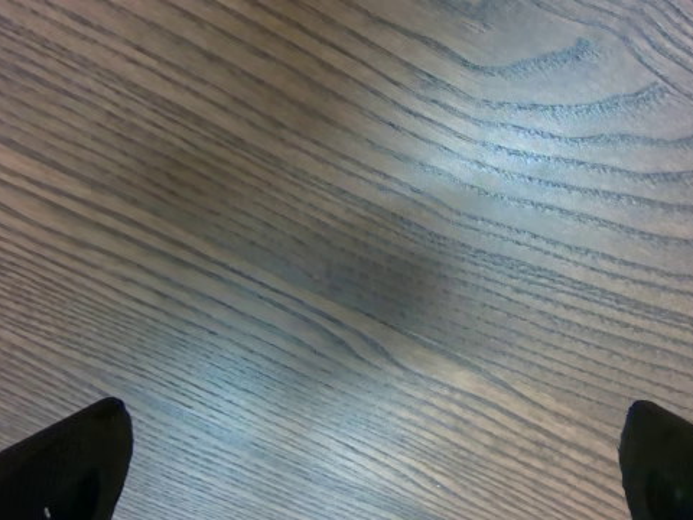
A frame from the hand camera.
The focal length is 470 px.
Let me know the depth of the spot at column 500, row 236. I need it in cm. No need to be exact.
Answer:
17 cm
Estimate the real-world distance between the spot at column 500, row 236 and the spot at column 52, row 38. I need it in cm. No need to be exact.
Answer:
17 cm
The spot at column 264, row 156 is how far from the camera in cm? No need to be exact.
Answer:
17 cm
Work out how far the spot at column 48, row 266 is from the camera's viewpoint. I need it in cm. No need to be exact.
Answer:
18 cm
